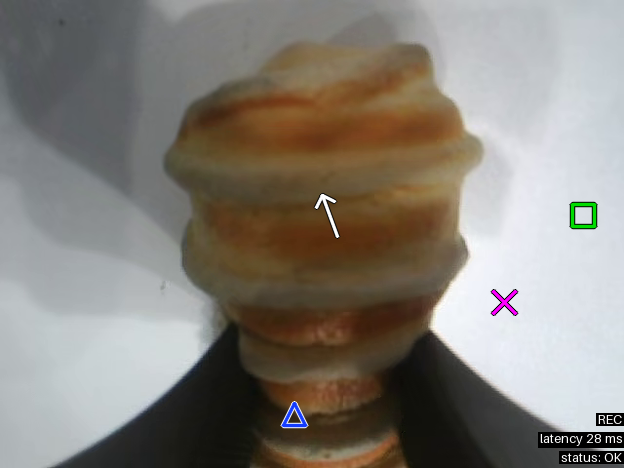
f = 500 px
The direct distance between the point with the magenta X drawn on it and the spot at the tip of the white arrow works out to 10.6 centimetres.
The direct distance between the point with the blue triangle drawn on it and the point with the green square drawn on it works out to 10.8 centimetres.
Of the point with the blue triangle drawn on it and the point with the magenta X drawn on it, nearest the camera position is the point with the blue triangle drawn on it.
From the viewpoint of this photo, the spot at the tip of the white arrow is 8.0 centimetres away.
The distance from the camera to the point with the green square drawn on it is 14.9 centimetres.
